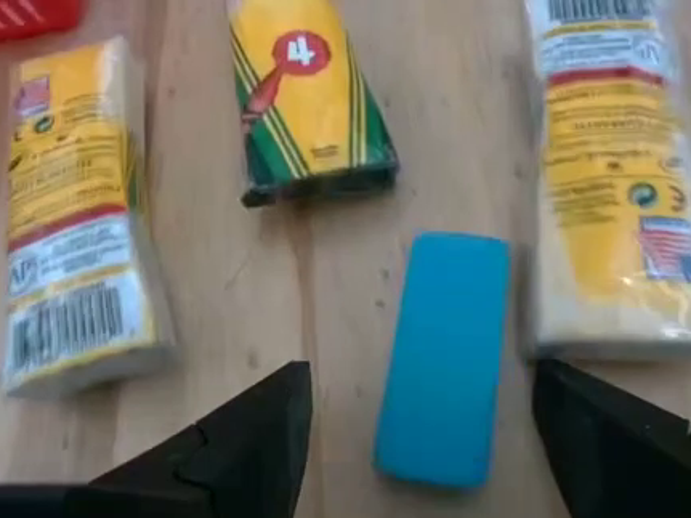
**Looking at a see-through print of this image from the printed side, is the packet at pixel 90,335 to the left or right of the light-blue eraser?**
left

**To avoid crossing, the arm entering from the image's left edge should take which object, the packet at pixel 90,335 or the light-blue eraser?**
the packet

